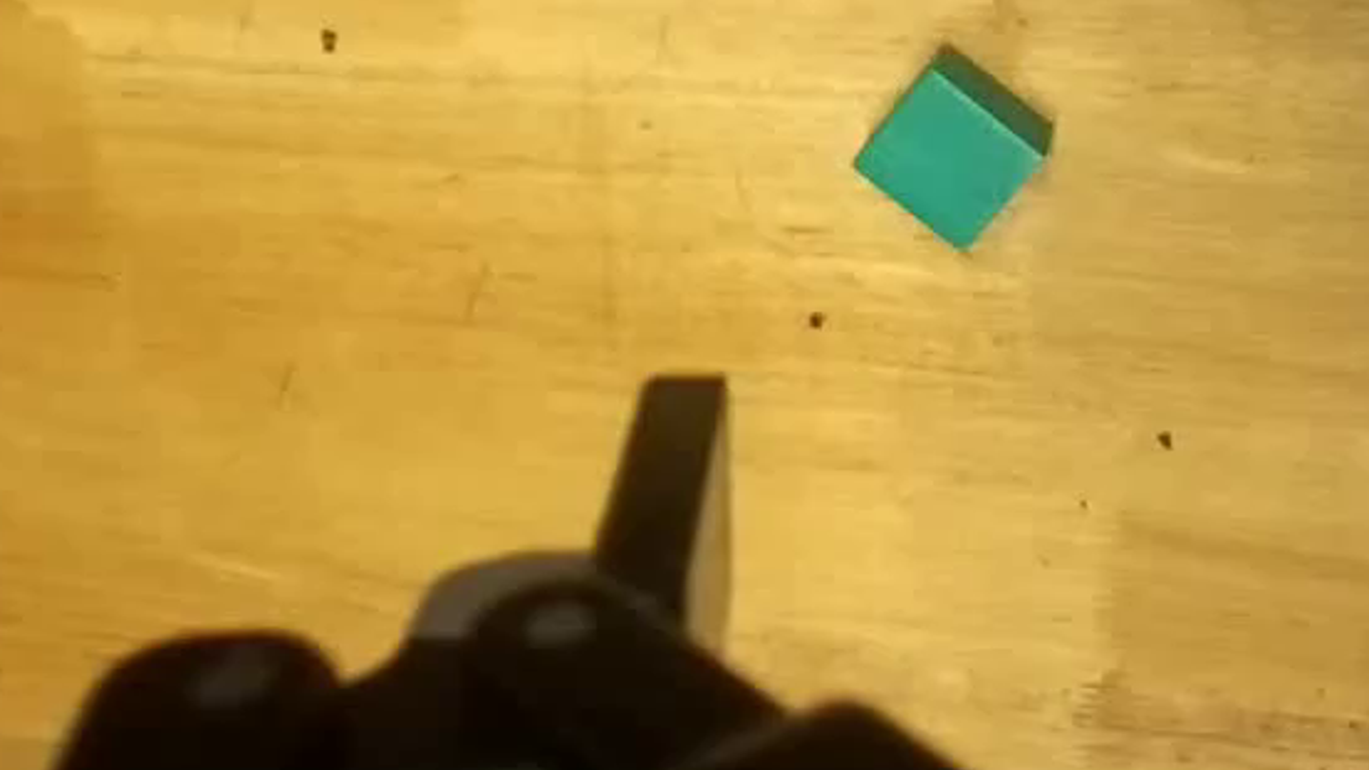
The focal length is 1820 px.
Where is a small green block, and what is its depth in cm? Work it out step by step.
Location: (956, 149)
Edge pixels: (907, 211), (1007, 85)
Size in the image = √((1007 - 907)² + (211 - 85)²) = 161 px
True size ≈ 3.8 cm
Distance = focal length · true size / size in the image = 1820 · 3.8 / 161 = 43.0 cm
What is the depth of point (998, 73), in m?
0.434
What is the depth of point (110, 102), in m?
0.478
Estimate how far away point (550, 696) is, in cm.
10.8
